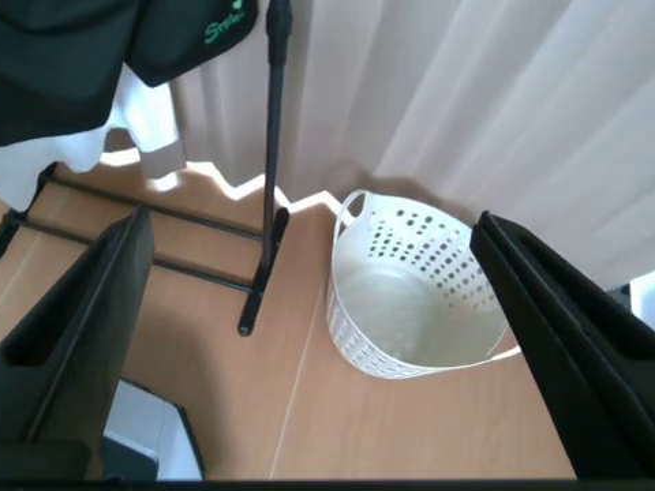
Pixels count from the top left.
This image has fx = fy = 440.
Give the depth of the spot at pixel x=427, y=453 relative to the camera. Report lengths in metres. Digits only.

1.149

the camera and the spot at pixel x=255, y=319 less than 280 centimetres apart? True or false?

True.

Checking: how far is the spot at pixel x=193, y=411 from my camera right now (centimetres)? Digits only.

107.5

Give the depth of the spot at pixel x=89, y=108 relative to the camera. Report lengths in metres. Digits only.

0.723

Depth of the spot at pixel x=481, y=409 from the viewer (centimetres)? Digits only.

122.8

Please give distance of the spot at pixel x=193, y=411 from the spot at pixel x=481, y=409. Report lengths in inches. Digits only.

30.4

